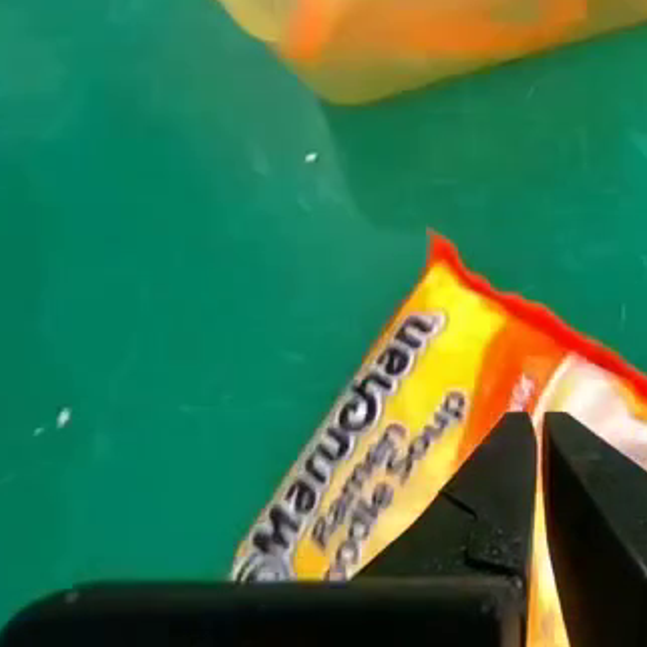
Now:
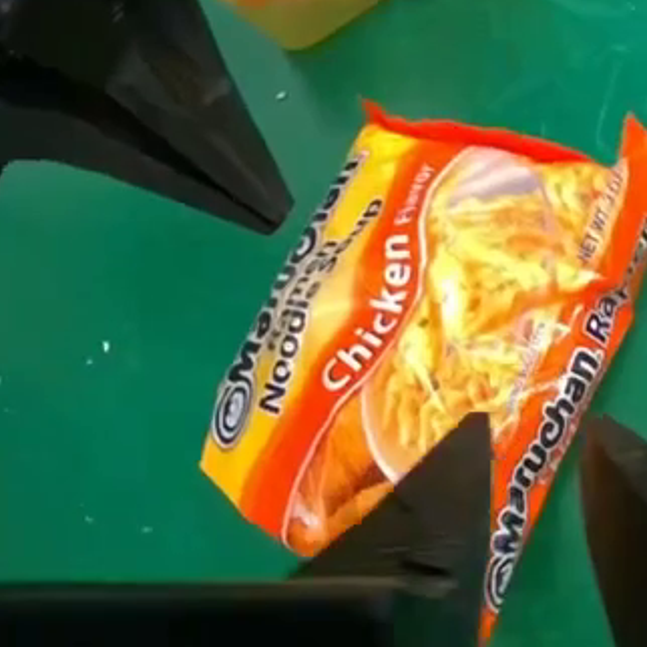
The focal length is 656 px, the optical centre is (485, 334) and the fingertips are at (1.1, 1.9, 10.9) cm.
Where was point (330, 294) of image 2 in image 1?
[403, 507]
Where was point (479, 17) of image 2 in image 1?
[561, 141]
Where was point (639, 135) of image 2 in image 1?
out of view
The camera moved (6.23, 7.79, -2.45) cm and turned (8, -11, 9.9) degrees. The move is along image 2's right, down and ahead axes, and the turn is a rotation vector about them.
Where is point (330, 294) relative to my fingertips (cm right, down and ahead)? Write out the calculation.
In image 1: (403, 507)
Lens distortion: small
Corrected for the turn = (403, 507) rotated by (-8, 11, -9.9) degrees = (569, 610)
Disparity in y = 610 - 294 = 316 px
Pixels from centre = 610 - 334 = 276 px
Depth = (focal length * move down - pixels from centre * move ahead) / disparity = (656 * 7.79 - 276 * (-2.45)) / 316 = (5110.24 - (-676.2)) / 316 = 5786.44 / 316 = 18.3 cm
Right of the camera = (x - centre x) * depth / focal length = (330 - 485) * 18.3 / 656 = -4.3 cm
Down from the camera = (y - centre y) * depth / focal length = (294 - 334) * 18.3 / 656 = -1.1 cm
Offset = (right, down, depth) - fingertips = (-4.3, -1.1, 18.3) - (1.1, 1.9, 10.9) = (-5.4, -3.0, 7.4) cm
Between the fingers? no
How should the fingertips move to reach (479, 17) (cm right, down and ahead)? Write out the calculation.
In image 1: (561, 141)
Lens distortion: small
Corrected for the turn = (561, 141) rotated by (-8, 11, -9.9) degrees = (661, 211)
Disparity in y = 211 - 17 = 194 px
Pixels from centre = 211 - 334 = -123 px
Depth = (focal length * move down - pixels from centre * move ahead) / disparity = (656 * 7.79 - (-123) * (-2.45)) / 194 = (5110.24 - 301.35) / 194 = 4808.89 / 194 = 24.8 cm
Right of the camera = (x - centre x) * depth / focal length = (479 - 485) * 24.8 / 656 = -0.2 cm
Down from the camera = (y - centre y) * depth / focal length = (17 - 334) * 24.8 / 656 = -12.0 cm
Offset = (right, down, depth) - fingertips = (-0.2, -12.0, 24.8) - (1.1, 1.9, 10.9) = (-1.3, -13.9, 13.9) cm
Between the fingers? no
